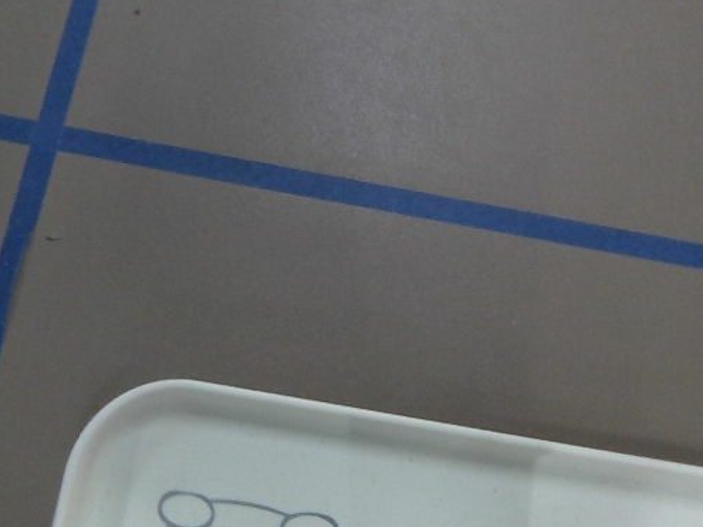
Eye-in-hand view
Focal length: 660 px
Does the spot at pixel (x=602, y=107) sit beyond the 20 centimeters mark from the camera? yep
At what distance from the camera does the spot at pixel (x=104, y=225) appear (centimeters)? approximately 23.5 centimeters
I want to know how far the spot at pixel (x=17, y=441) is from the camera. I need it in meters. approximately 0.214 meters
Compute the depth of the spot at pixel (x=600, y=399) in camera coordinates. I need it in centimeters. approximately 24.2 centimeters
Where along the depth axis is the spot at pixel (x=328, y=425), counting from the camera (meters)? approximately 0.224 meters
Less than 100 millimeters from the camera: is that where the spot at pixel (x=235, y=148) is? nope
